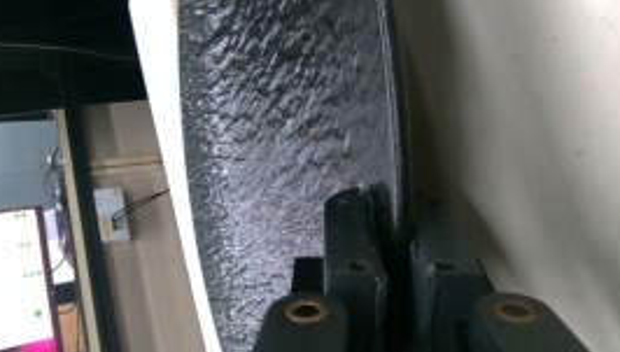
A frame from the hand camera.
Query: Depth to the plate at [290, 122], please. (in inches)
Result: 7.1 in
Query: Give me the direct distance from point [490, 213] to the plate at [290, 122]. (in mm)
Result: 93 mm
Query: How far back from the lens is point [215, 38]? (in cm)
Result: 22.6 cm
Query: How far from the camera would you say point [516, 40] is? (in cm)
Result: 9.1 cm
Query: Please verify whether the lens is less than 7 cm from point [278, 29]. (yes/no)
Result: No
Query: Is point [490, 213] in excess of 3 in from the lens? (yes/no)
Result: Yes
